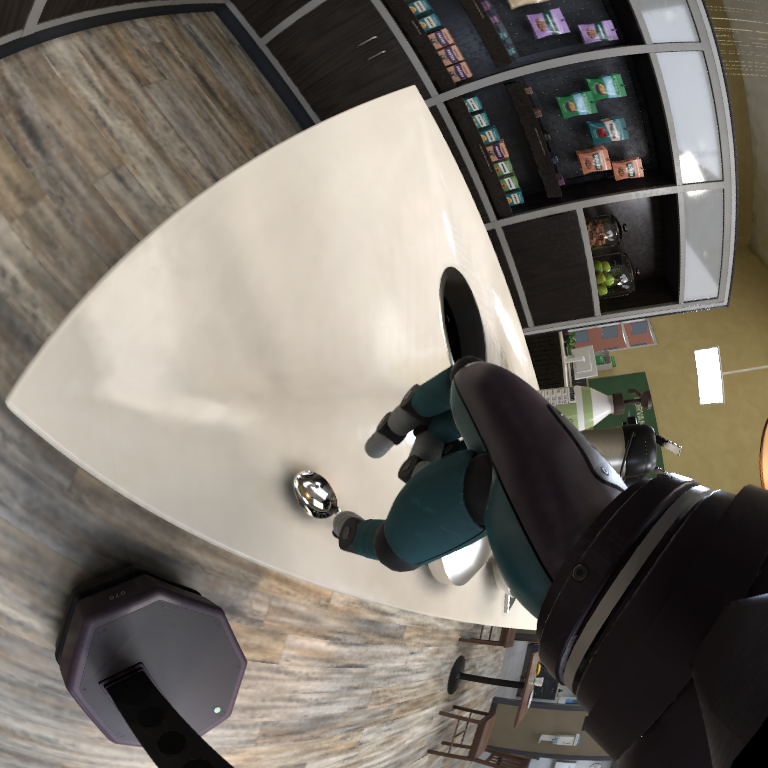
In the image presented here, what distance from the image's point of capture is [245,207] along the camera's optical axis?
0.211 metres

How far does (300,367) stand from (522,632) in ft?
19.038

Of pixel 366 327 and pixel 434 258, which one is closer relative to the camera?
pixel 366 327

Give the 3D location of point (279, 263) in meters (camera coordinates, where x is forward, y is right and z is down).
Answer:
(0.237, -0.076, -0.088)

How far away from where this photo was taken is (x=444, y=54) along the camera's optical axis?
1.159 metres

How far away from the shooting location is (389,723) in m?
1.574

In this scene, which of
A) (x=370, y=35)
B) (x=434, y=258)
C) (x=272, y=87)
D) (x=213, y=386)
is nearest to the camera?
(x=213, y=386)

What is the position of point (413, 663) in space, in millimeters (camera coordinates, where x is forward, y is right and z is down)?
(1920, 209, 1976)

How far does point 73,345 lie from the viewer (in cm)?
11.5

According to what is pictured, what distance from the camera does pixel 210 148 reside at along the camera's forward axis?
111.0cm

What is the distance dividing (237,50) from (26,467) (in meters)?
2.150

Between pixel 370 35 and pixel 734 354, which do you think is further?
pixel 734 354

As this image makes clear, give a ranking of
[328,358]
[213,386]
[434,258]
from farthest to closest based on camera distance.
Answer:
[434,258], [328,358], [213,386]

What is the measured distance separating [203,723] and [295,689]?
70.6 cm

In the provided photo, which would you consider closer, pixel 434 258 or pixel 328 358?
pixel 328 358

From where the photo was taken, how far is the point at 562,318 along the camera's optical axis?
2.206 meters

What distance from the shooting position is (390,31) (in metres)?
1.071

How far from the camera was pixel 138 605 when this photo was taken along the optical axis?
1.800ft

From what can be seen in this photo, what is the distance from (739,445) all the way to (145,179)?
25.178 feet

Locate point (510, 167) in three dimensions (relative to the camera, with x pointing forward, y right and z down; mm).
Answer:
(1580, 693, -1186)

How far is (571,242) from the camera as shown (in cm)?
175.4

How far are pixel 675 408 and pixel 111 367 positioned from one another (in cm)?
725.4

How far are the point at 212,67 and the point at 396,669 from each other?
11.773 ft
